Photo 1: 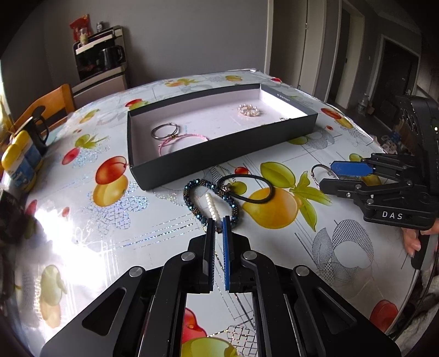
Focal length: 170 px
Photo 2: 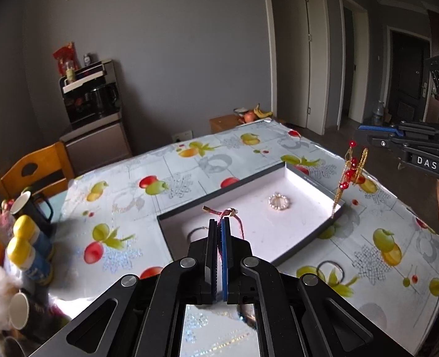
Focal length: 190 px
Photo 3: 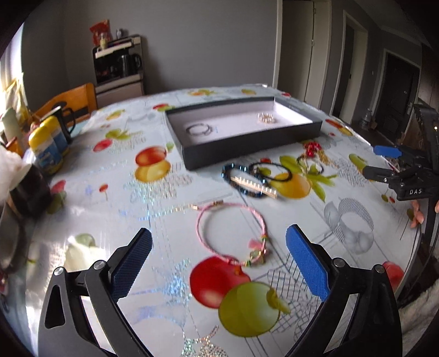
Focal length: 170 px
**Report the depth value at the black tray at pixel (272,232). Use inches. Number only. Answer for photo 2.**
12.2

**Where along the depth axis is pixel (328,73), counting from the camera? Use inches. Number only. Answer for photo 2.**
68.7

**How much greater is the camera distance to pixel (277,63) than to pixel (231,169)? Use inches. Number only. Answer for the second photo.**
54.7

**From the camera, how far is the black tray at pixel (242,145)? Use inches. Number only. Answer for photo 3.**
9.8

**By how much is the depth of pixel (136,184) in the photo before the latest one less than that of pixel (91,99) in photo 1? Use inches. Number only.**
10.7

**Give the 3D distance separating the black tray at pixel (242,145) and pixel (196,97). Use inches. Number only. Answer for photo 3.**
15.0

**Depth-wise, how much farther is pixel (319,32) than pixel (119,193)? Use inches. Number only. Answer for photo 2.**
41.9

